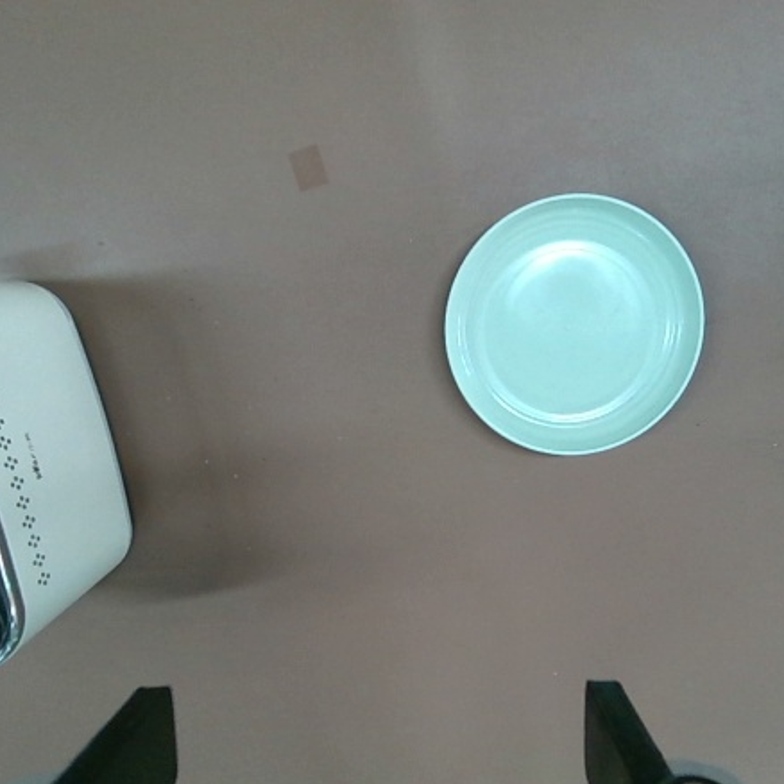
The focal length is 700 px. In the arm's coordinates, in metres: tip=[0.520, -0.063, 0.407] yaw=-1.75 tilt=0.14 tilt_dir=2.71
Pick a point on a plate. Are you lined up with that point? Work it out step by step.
Plate: at (575, 308)
Where the gripper would land: (432, 401)
Offset right in the picture: about 0.113 m
Offset up in the picture: about 0.074 m
Picture right, in the arm's axes = (cos(yaw), sin(yaw)) = (cos(-1.75), sin(-1.75)) = (-0.178, -0.984)
Picture up, in the arm's axes = (-sin(yaw), cos(yaw)) = (0.984, -0.178)
Move = offset right * picture right + offset up * picture up = 0.113 * (-0.178, -0.984) + 0.074 * (0.984, -0.178) = (0.053, -0.124) m
New position = tip + move = (0.520, -0.063) + (0.053, -0.124) = (0.573, -0.187) m
Length of the move = sqrt(0.053^2 + (-0.124)^2) = 0.135 m
Lined up (within 0.02 m)? 0.135 >= 0.02, so no
